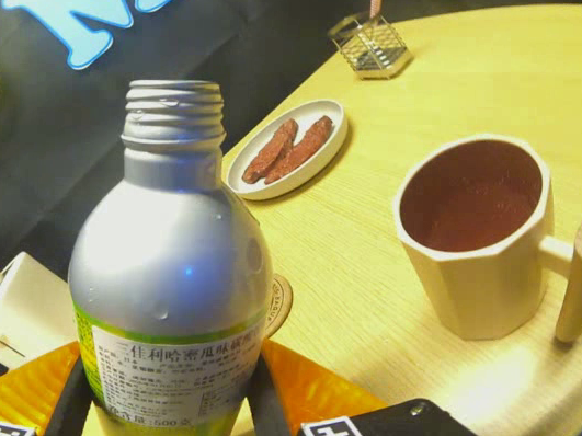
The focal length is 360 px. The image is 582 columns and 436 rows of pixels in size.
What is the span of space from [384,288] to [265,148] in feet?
1.159

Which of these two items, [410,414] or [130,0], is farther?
[130,0]

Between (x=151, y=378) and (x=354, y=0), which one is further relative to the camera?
(x=354, y=0)

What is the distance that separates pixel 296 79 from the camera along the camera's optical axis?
2.533 feet

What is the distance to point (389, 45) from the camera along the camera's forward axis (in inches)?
22.21

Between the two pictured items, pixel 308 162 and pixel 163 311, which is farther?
pixel 308 162

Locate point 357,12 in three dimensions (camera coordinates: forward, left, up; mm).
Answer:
(816, -233, 611)

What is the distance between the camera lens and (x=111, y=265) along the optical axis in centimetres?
8.0

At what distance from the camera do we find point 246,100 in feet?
2.384

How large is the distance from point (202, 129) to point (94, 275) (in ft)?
0.170

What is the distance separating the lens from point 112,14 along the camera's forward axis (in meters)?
0.549

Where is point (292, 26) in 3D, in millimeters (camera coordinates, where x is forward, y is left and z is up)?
(739, -38, 505)

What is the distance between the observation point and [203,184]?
92 millimetres

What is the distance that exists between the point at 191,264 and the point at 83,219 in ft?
2.186

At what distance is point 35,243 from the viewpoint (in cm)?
59.2

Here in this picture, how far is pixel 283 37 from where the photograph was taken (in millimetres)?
735

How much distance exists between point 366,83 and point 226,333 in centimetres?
58.7
